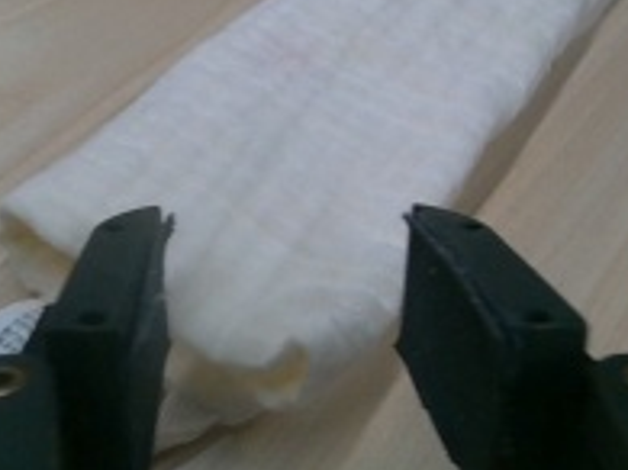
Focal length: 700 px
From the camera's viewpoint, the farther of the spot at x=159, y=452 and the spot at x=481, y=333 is the spot at x=159, y=452.
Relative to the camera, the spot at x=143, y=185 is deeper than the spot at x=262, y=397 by 2 cm.
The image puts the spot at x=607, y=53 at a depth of 22 cm.
